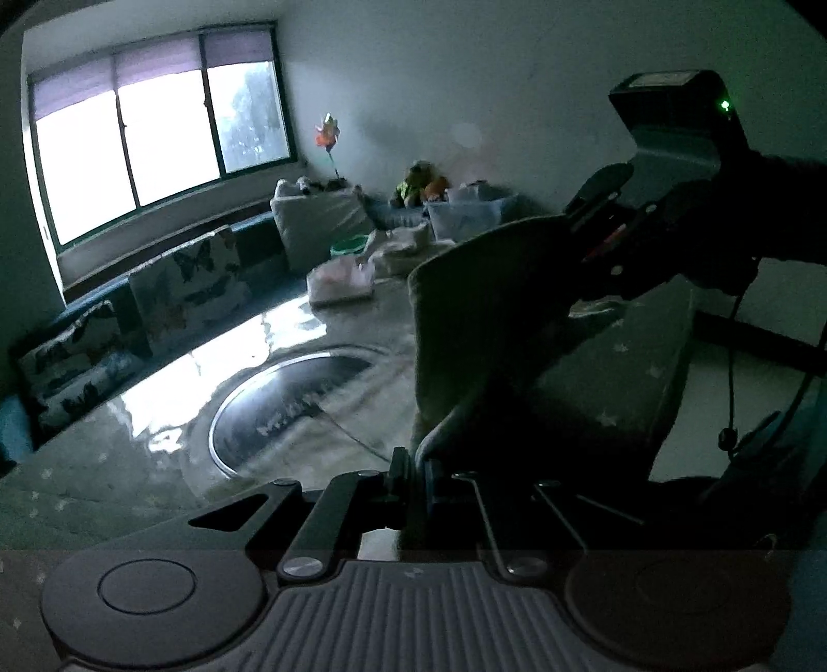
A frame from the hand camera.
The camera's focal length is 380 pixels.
In camera coordinates, the folded pale garment has a depth of 679 mm.
The folded pale garment is roughly 87 mm across.
In camera coordinates, the round dark inset has a depth of 435 mm.
A ruler laid along the folded pale garment would read about 131 mm.
From where the picture was taken, the table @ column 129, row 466 is about 367 mm away.
The table and the folded pale garment @ column 341, row 282 sit about 470 mm from each other.
